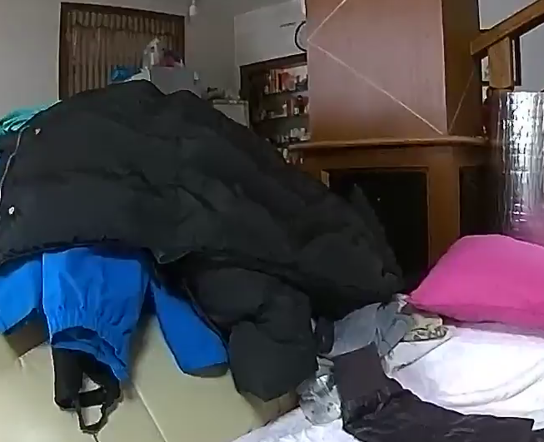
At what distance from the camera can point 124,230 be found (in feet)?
2.194

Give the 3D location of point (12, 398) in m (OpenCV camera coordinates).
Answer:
(-0.367, 0.216, 0.612)

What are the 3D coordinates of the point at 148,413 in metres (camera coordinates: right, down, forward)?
(-0.183, 0.261, 0.678)

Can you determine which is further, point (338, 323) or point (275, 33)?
point (275, 33)

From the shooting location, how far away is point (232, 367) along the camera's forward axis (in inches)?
30.16

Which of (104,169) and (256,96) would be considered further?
(256,96)

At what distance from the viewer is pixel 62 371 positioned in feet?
1.937

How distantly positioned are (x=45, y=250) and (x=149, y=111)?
291 mm

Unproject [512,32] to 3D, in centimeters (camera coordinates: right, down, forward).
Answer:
(63.2, -56.3, 126.3)

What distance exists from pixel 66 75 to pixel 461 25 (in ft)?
14.273

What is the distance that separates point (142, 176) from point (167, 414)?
0.340 meters

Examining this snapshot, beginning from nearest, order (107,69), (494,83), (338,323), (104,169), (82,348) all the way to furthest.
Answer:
1. (82,348)
2. (104,169)
3. (338,323)
4. (494,83)
5. (107,69)

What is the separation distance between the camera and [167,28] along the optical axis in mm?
5401

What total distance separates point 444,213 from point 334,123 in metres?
0.377

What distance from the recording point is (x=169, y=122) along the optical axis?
0.806 meters

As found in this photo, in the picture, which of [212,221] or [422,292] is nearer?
[212,221]

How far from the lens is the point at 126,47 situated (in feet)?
16.691

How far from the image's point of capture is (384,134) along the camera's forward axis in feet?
4.114

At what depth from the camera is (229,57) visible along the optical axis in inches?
225.55

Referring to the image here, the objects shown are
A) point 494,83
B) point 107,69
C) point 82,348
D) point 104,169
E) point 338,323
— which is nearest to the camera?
point 82,348

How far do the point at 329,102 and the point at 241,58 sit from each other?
454.5 cm

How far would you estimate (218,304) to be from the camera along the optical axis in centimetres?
75.2

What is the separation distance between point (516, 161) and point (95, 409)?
1164 mm
